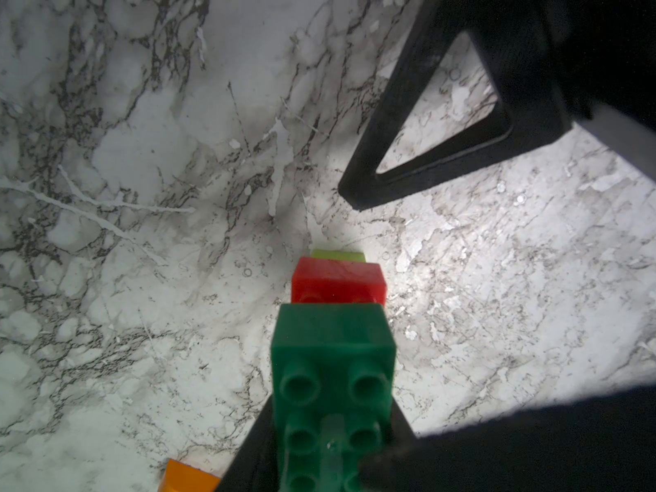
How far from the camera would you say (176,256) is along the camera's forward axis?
163mm

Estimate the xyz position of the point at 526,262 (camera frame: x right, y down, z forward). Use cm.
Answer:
(11.5, 0.9, 15.9)

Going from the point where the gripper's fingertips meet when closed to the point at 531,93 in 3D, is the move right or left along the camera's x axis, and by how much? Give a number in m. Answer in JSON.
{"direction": "right", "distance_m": 0.056}

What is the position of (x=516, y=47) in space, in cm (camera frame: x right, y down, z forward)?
(5.0, -4.9, 7.4)

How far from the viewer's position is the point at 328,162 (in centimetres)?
14.4

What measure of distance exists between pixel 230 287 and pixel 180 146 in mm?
79

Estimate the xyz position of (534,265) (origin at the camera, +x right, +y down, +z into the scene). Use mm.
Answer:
(119, 10, 159)

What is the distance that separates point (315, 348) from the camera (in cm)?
6.6

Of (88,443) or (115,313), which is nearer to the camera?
(115,313)

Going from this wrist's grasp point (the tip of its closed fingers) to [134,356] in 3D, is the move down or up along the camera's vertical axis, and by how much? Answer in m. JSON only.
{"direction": "down", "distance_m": 0.020}

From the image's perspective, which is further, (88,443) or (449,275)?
(88,443)

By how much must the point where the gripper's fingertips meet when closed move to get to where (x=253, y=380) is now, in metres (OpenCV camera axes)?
(-0.052, 0.037, 0.098)

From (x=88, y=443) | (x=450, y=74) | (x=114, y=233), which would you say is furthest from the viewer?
(x=88, y=443)

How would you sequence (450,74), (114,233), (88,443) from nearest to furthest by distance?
(450,74)
(114,233)
(88,443)

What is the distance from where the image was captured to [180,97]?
0.446 feet

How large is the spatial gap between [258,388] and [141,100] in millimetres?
178

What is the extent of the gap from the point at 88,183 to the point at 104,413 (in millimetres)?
166

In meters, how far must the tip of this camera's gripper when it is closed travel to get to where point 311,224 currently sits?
0.088

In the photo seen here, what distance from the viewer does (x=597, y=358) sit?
0.178m

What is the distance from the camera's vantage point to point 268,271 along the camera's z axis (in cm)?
16.5

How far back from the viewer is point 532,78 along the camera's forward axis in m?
0.075

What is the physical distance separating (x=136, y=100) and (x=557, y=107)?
0.171 m

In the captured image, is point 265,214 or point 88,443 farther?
point 88,443

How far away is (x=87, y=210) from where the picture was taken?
0.155 metres

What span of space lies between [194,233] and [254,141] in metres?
0.061

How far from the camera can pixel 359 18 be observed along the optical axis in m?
0.125

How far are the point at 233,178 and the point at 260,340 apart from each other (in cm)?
10.0
